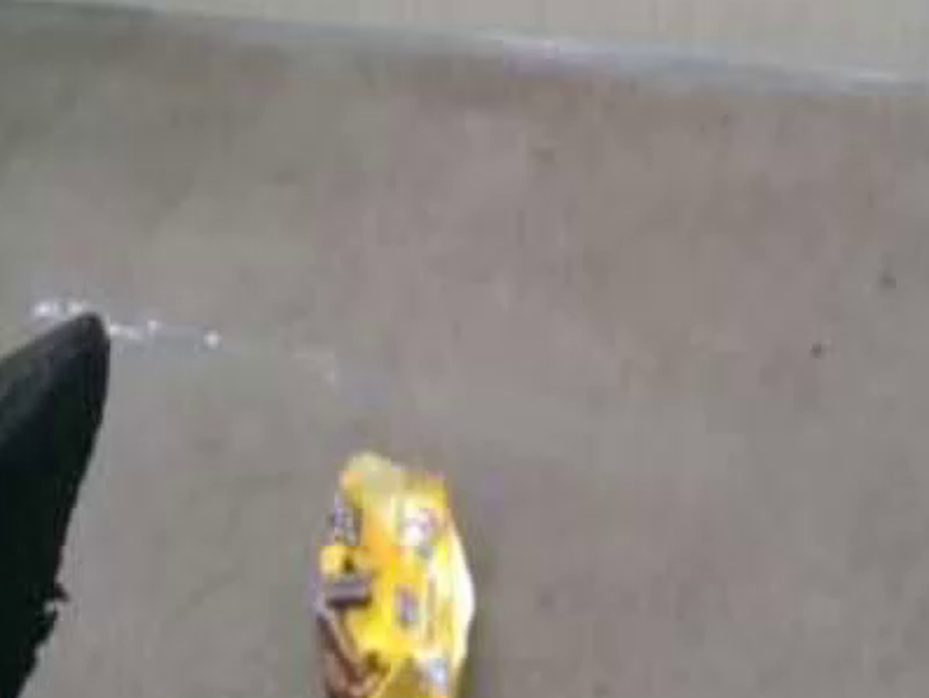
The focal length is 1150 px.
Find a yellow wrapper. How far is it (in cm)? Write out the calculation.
Pixel: (389, 565)
Edge pixels: (324, 665), (459, 674)
Span in pixels = √((459 − 324)² + (674 − 665)²) = 135 px
Actual span ≈ 6.5 cm
Depth = focal length × actual span ÷ span in pixels = 1150 × 6.5 ÷ 135 = 55.4 cm
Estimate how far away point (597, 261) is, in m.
0.848
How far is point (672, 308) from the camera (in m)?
0.799
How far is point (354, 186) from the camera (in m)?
0.934
